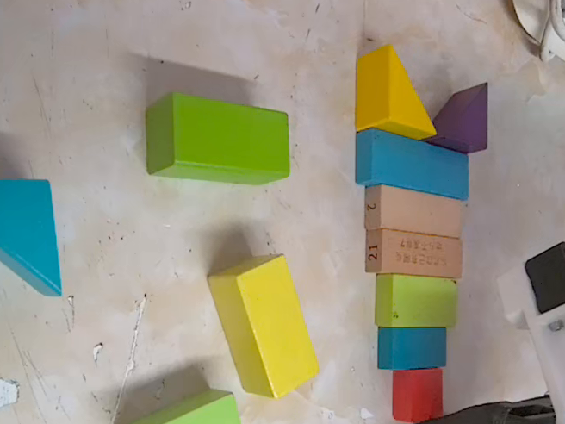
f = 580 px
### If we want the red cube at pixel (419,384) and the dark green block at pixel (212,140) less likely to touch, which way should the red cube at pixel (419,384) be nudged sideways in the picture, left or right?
right

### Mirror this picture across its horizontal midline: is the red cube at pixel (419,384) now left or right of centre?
right

